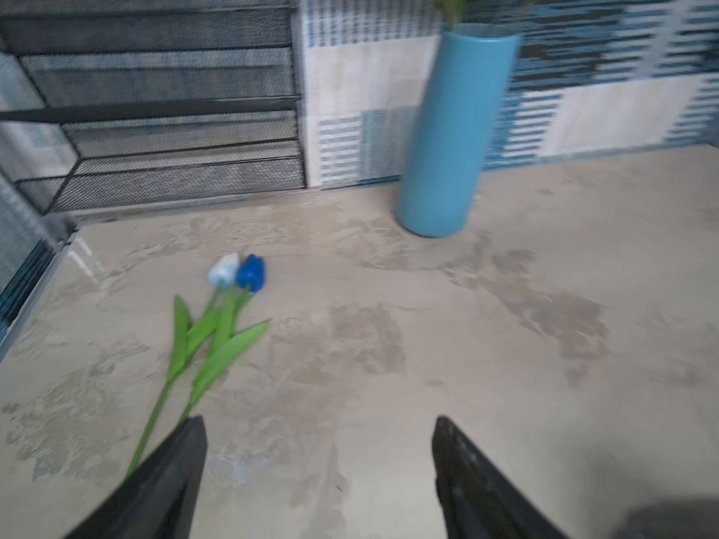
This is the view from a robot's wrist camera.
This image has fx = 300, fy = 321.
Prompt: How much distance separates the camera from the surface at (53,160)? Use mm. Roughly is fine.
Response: 366

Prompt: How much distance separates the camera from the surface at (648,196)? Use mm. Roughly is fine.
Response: 533

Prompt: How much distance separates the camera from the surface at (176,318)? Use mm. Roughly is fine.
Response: 315

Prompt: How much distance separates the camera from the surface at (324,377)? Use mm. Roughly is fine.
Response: 297

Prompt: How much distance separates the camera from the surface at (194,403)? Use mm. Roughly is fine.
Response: 267

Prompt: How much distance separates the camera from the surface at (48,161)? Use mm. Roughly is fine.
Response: 365

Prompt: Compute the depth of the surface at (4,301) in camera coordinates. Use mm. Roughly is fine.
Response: 345

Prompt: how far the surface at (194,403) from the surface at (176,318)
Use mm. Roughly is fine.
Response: 97

